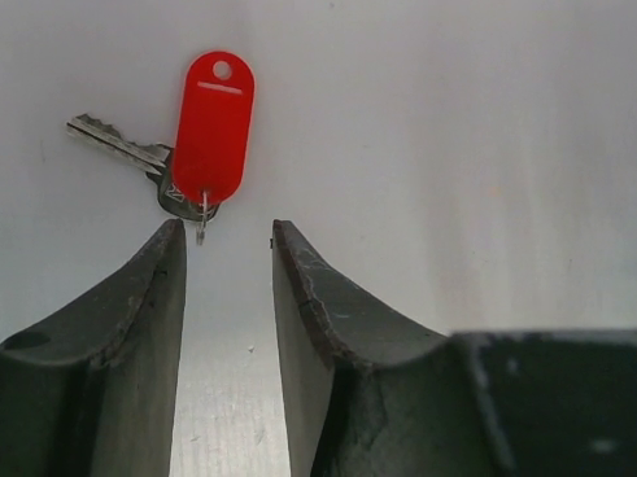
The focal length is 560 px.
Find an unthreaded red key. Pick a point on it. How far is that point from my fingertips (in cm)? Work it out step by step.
Where the fingertips would meet: pixel (227, 235), depth ≈ 14.9 cm
Unthreaded red key: pixel (217, 100), depth ≈ 17.4 cm
Forward = object depth − fingertip depth = 17.4 − 14.9 = 2.5 cm
Right of the fingertips ≈ -0.3 cm
Down from the fingertips ≈ -3.9 cm
Distance = √(forward² + right² + down²) = √(2.5² + (-0.3)² + (-3.9)²) = 4.6 cm
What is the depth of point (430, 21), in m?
0.20
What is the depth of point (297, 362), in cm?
8.5
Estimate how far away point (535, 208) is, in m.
0.20
